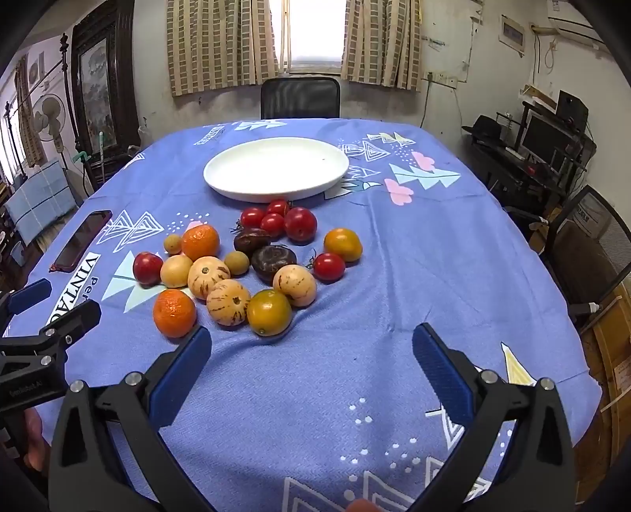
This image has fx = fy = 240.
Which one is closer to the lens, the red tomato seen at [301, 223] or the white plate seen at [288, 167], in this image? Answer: red tomato
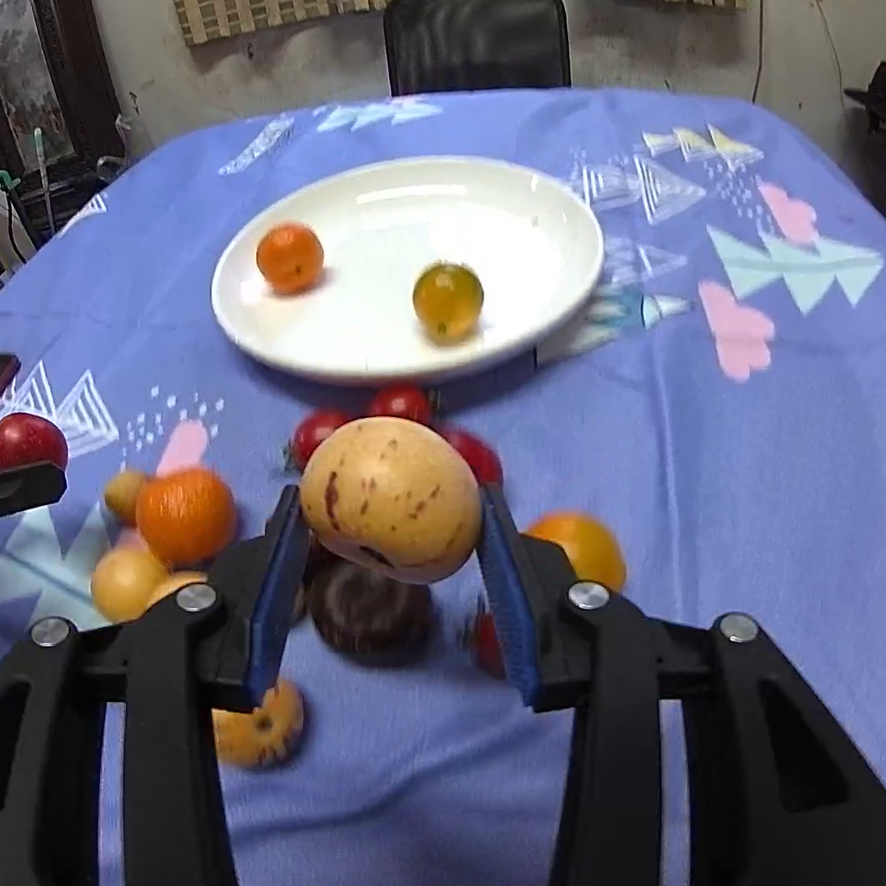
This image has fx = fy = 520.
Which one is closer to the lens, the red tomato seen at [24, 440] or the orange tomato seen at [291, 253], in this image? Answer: red tomato
